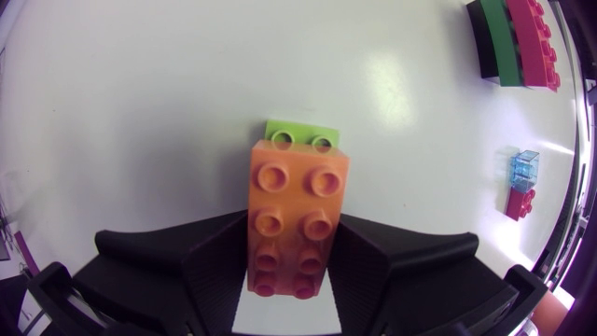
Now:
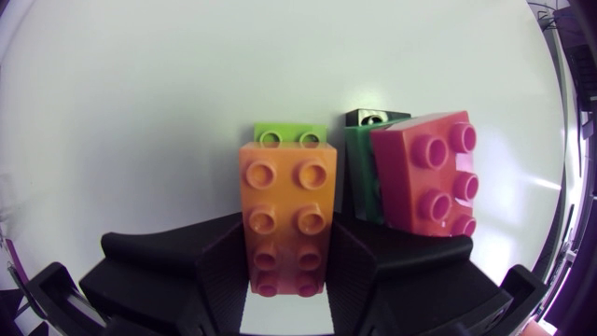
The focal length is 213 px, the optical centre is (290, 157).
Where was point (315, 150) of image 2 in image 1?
moved
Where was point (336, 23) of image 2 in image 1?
out of view
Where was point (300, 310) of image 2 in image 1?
[462, 176]
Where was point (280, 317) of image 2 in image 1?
[447, 190]
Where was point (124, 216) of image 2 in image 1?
[273, 63]
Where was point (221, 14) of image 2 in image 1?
out of view
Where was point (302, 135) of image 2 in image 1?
moved
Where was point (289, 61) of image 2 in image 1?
out of view
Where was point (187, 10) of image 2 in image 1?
out of view
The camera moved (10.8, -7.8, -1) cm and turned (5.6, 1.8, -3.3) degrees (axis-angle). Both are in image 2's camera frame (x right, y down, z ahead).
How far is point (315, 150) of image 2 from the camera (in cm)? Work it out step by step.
In image 1: it moved, so can't triangulate
Depth by eye ~ 7.3 cm
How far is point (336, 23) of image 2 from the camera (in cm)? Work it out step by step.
In image 1: out of view, so can't triangulate
Depth by eye ~ 10.6 cm
